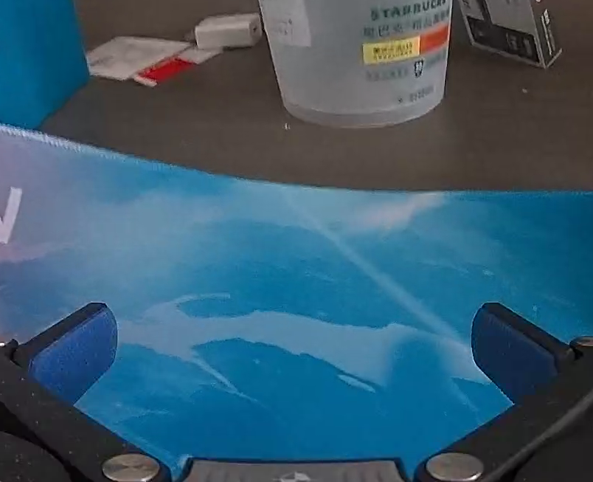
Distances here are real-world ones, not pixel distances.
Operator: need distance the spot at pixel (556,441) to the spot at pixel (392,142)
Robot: around 25.5 cm
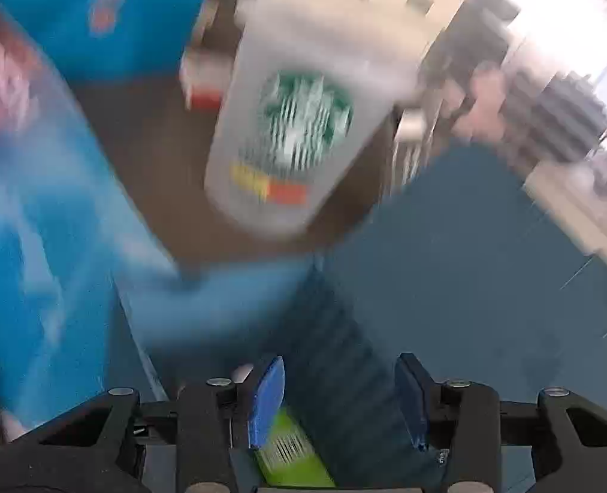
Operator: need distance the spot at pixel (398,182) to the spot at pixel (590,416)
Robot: around 29.4 cm
